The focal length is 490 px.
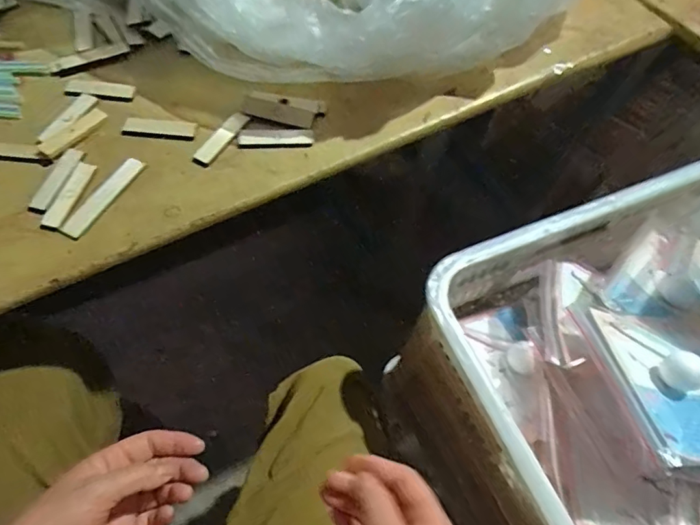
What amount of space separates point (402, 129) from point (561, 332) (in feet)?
0.86

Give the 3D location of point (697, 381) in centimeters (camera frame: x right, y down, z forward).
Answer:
(29.7, 10.2, 44.4)

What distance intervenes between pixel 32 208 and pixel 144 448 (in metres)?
0.21

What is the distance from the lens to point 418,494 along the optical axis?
354mm

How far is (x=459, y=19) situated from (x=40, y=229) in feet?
1.18

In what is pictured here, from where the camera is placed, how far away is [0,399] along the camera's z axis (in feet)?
1.21

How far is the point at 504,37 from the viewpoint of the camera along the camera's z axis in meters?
0.43

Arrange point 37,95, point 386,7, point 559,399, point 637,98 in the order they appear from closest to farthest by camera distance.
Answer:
point 386,7 < point 37,95 < point 559,399 < point 637,98

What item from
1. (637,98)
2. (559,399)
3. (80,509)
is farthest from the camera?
(637,98)

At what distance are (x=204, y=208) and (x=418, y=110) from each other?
0.675 ft

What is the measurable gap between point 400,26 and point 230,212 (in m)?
0.19

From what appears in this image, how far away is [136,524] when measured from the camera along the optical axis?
387 millimetres

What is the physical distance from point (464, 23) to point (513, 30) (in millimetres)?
54

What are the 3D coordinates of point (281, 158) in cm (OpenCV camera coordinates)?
(-5.8, -8.6, 40.6)

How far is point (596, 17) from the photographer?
51.0 cm

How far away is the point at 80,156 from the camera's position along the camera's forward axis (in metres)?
0.39

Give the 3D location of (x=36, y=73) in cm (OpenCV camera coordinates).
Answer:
(-28.3, -17.1, 43.0)

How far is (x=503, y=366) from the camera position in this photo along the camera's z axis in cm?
55.4

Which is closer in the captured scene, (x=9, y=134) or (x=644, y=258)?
(x=9, y=134)

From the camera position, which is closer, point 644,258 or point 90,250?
point 90,250

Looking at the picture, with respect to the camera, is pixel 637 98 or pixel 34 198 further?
pixel 637 98

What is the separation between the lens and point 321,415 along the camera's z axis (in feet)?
1.75

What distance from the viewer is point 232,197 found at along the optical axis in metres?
0.39
